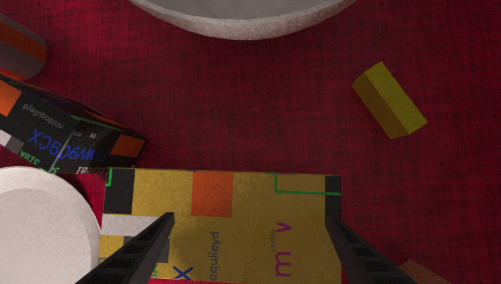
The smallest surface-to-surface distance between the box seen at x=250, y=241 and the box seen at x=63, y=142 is 22 millimetres.
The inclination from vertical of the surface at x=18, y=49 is 0 deg.
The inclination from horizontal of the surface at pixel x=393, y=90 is 0 deg.
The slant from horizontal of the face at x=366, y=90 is 90 deg.
